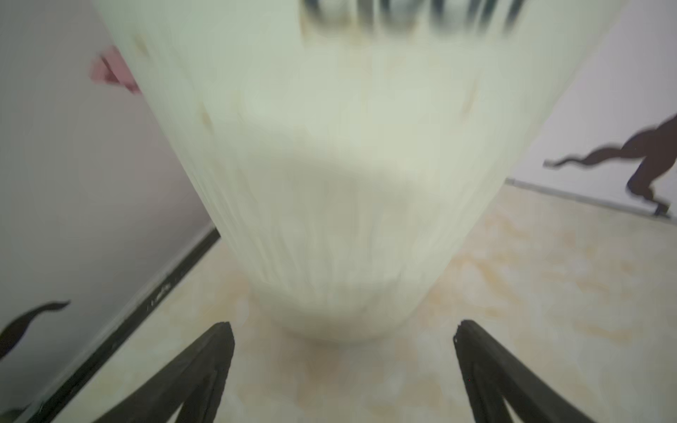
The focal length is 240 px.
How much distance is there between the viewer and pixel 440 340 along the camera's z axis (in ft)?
0.708

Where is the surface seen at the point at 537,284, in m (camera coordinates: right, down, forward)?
(0.217, 0.086, 0.262)

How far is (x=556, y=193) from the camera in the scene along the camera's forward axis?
0.380 m

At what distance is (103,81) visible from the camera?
209 millimetres

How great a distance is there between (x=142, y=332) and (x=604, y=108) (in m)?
0.623

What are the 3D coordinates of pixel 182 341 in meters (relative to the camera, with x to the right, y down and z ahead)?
(-0.140, 0.115, 0.207)

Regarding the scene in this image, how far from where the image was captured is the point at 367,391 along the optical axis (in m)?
0.186

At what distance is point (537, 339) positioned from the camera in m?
0.221

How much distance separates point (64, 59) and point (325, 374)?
31.3cm

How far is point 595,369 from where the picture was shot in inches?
8.14

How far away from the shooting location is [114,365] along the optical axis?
193 millimetres

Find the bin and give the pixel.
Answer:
[348,183]

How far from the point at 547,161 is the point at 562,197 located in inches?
2.52

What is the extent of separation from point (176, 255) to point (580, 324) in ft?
1.557

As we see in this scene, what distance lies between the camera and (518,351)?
0.214 m

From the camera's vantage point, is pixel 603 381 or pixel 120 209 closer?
pixel 603 381

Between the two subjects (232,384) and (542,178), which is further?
(542,178)

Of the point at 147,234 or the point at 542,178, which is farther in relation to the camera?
the point at 542,178
